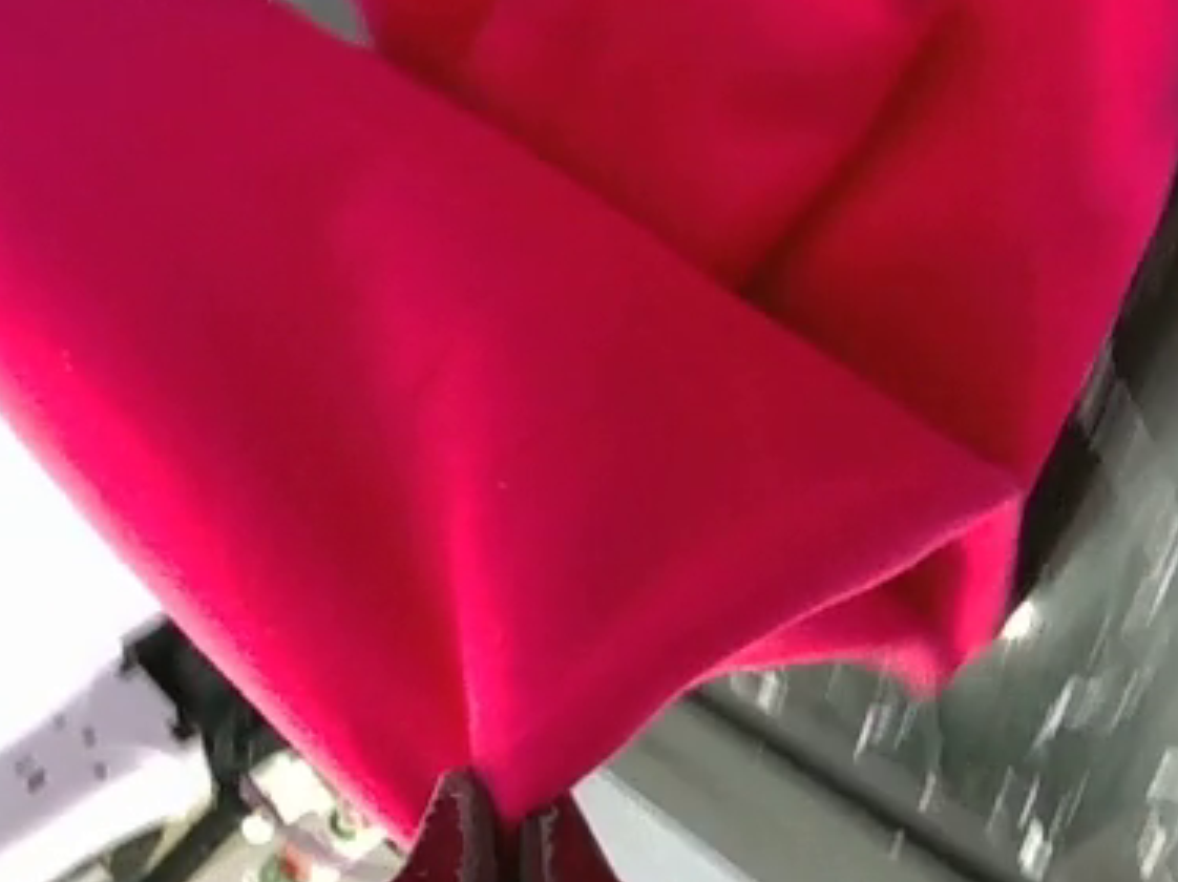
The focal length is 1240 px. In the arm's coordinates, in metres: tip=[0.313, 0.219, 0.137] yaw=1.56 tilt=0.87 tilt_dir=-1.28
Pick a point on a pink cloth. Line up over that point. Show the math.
Pink cloth: pixel (587, 360)
Where the gripper would land: (684, 640)
Error right in the image ~ -0.046 m
Error up in the image ~ -0.007 m (measured parallel to the ground, though from here the point appears above the landing spot)
Image right, in the arm's axes = (cos(yaw), sin(yaw)) = (cos(1.56), sin(1.56)) = (0.011, 1.000)
Image up, in the arm's axes = (-sin(yaw), cos(yaw)) = (-1.000, 0.011)
Move = error right * image right + error up * image up = -0.046 * (0.011, 1.000) + (-0.007) * (-1.000, 0.011) = (0.006, -0.046) m
Goal = tip + move = (0.313, 0.219) + (0.006, -0.046) = (0.319, 0.173) m
Length of the move = sqrt(0.006**2 + (-0.046)**2) = 0.046 m
Already lined up (within 0.02 m)? 0.046 >= 0.02, so no
